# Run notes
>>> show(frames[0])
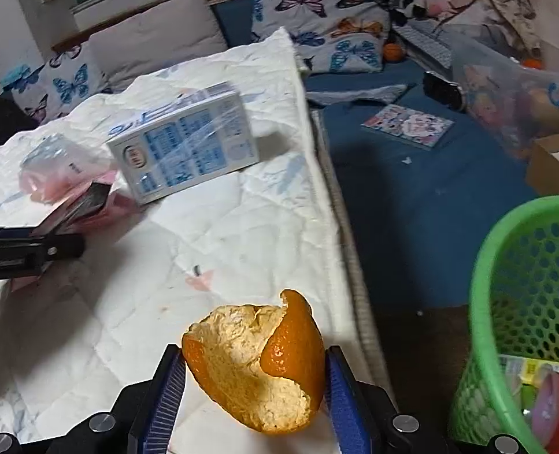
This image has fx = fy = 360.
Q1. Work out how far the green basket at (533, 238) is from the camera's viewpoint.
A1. 252 mm.

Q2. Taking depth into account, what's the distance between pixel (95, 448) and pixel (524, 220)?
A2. 302 mm.

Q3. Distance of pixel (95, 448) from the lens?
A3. 57 mm.

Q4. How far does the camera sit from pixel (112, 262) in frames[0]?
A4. 232 mm.

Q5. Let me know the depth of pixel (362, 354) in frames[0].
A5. 155 mm.

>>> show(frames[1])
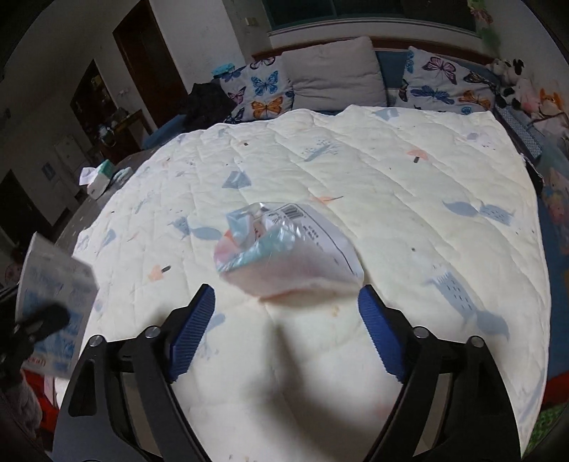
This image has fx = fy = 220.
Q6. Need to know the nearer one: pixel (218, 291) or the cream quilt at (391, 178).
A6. Pixel (218, 291).

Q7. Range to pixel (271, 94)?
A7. 1260 mm.

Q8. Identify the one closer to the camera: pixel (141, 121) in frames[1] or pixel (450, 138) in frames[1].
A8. Pixel (450, 138) in frames[1].

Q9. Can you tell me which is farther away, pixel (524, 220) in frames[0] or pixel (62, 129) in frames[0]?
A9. Pixel (62, 129) in frames[0].

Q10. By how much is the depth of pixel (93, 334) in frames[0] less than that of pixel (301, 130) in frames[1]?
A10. 150 mm.

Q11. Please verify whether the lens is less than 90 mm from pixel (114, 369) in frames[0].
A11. No.

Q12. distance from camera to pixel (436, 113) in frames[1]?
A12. 263 mm.

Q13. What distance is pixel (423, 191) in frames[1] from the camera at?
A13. 193 mm.

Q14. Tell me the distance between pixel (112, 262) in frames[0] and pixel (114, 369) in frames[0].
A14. 89 mm.

